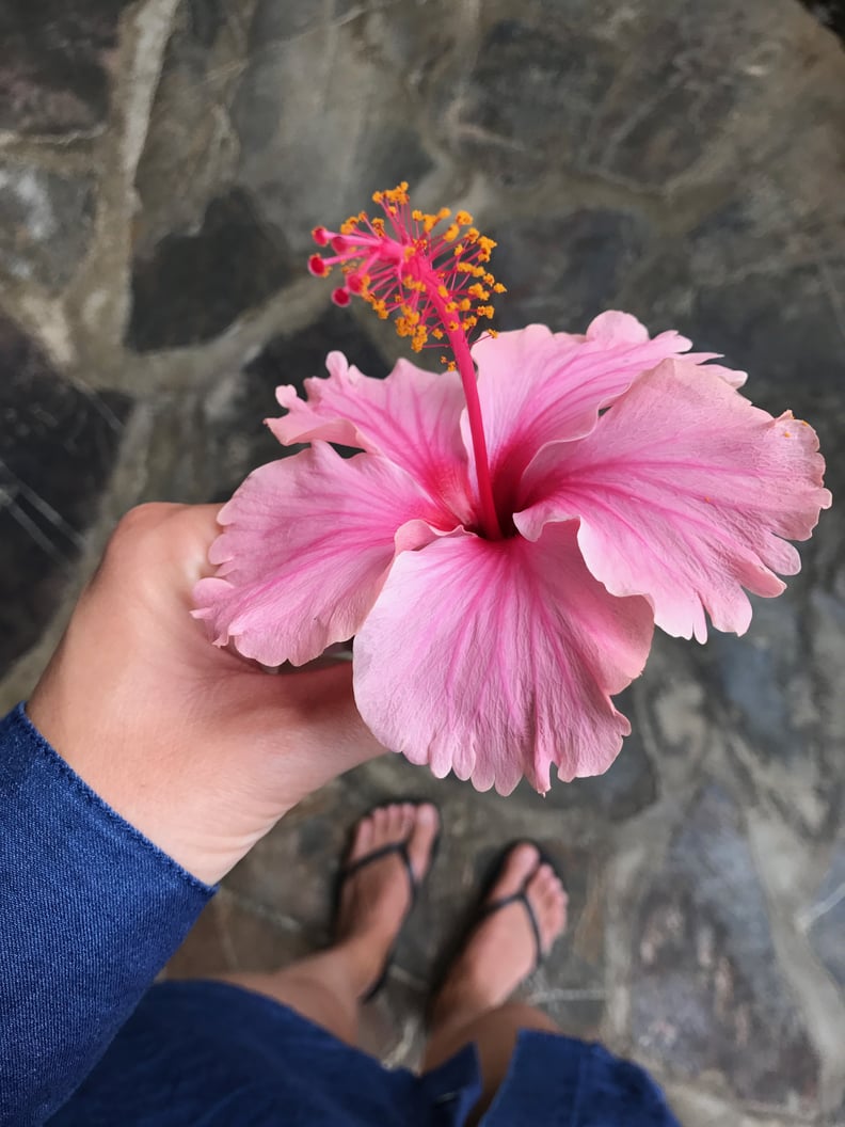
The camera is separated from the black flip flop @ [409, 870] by 1.29 m.
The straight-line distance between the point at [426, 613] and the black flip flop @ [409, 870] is 0.71 m.
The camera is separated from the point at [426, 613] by 0.65 m.
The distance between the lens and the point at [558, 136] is 1.26 m.
